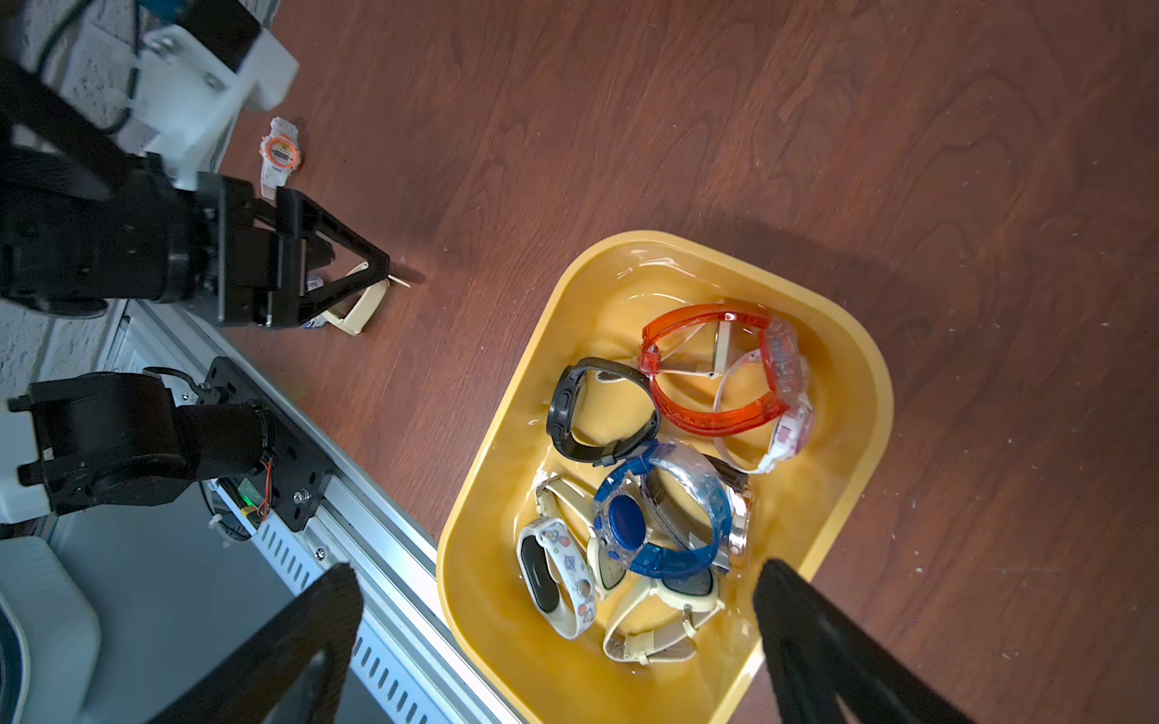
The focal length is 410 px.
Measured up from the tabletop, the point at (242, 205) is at 5.5 inches.
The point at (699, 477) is 1.8 inches above the tabletop.
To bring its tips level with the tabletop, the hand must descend 7.1 inches.
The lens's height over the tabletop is 10.7 inches.
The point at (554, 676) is 1.5 inches above the tabletop.
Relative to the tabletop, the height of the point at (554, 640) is 0.8 inches.
